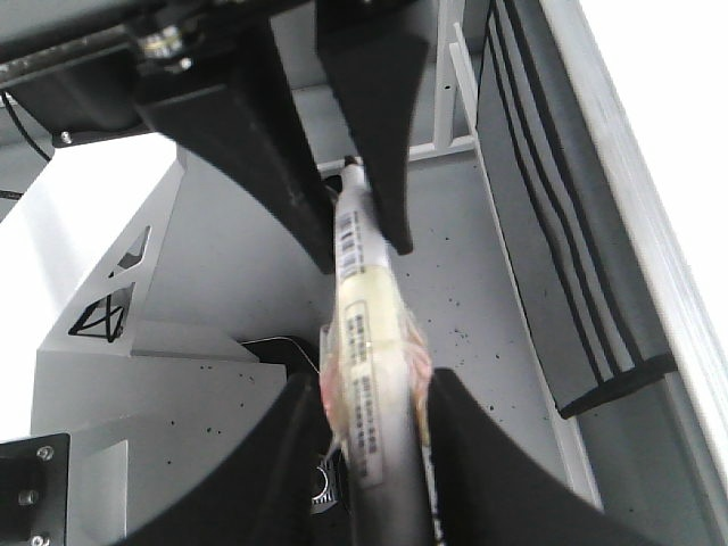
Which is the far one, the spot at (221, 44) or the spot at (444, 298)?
the spot at (444, 298)
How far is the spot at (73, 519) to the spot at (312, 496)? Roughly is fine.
approx. 0.33 m
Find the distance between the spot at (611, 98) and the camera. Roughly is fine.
approx. 0.30 m
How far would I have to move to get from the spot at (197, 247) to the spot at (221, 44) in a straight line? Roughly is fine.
approx. 1.24 m
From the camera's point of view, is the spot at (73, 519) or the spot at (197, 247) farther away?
the spot at (197, 247)
